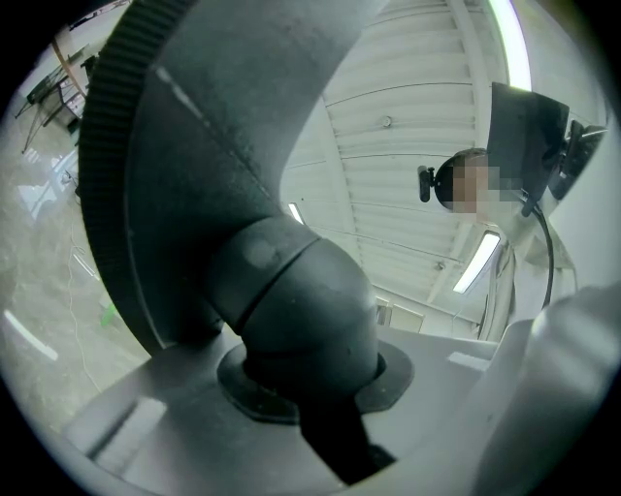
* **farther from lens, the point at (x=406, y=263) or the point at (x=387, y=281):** The point at (x=387, y=281).
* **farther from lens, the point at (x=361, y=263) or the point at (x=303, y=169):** The point at (x=361, y=263).
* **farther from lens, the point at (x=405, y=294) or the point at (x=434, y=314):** The point at (x=405, y=294).
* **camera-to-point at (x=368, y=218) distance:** 7.3 ft.
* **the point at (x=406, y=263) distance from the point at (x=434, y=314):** 4.5 ft.
